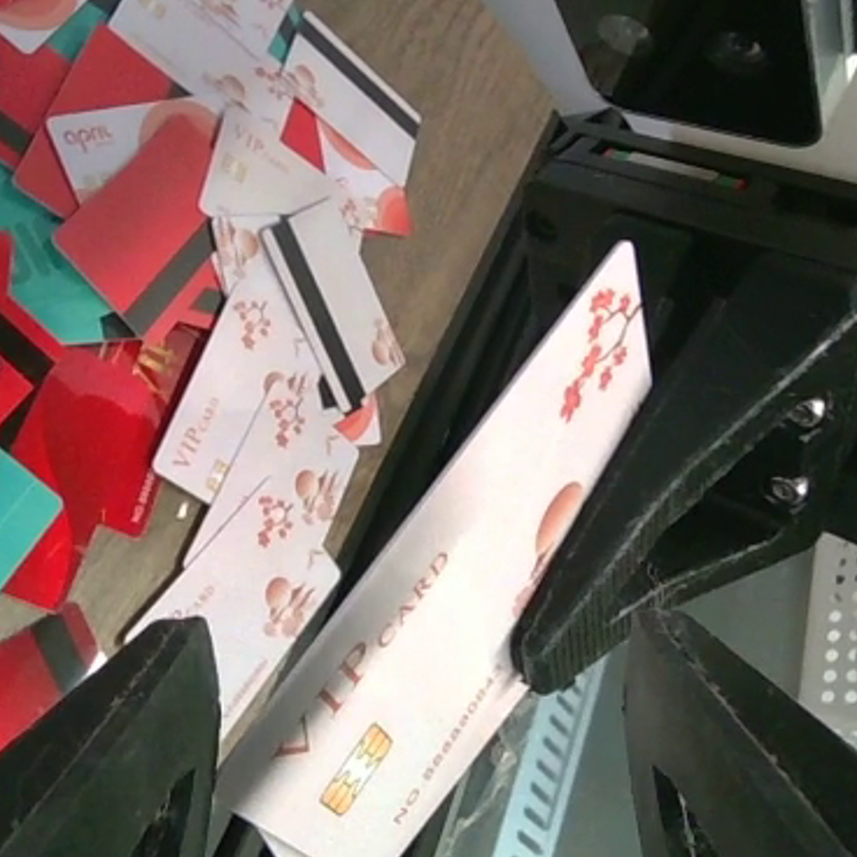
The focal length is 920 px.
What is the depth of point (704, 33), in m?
0.131
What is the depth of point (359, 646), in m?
0.106
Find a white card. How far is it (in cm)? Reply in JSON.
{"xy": [352, 758], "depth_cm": 11.2}
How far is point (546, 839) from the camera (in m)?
0.410
